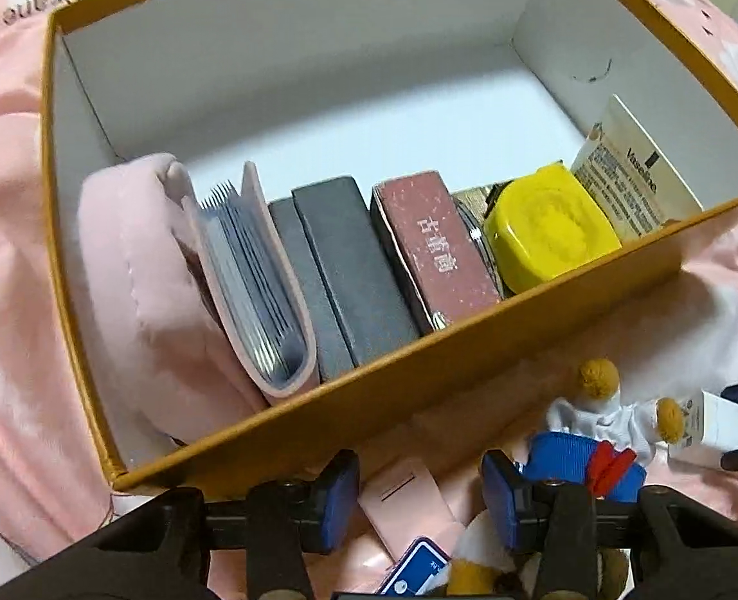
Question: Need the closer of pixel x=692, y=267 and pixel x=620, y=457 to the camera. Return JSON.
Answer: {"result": "pixel x=620, y=457"}

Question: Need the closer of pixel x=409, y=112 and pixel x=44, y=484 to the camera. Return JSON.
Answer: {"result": "pixel x=44, y=484"}

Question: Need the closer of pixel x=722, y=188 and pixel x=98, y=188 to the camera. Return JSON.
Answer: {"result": "pixel x=98, y=188"}

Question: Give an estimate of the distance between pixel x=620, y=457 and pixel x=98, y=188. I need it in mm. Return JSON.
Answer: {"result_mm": 191}

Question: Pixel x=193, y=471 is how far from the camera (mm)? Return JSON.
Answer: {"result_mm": 107}

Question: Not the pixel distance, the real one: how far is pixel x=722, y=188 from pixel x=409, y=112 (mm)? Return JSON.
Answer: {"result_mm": 201}

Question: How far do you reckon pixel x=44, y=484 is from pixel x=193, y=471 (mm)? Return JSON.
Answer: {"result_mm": 89}

